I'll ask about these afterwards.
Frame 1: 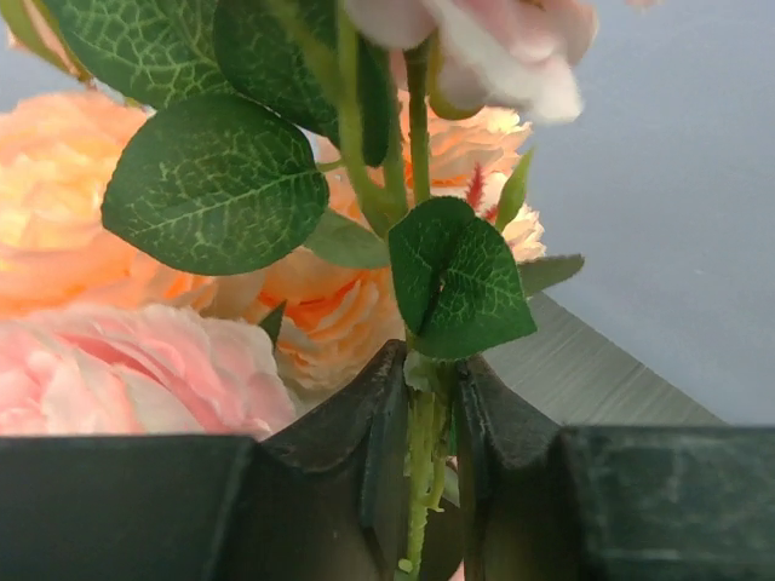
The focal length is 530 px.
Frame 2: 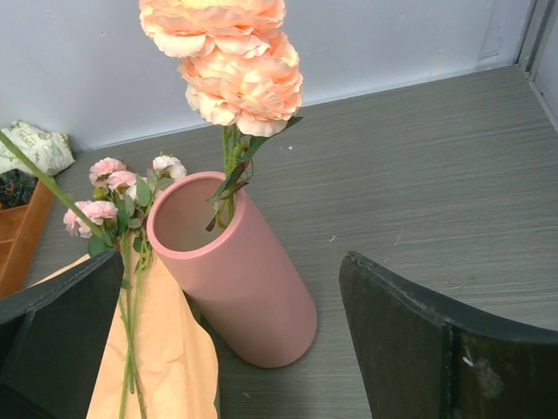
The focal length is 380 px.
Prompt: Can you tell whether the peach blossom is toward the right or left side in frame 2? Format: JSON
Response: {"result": "left"}

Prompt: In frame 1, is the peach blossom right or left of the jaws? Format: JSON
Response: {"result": "left"}

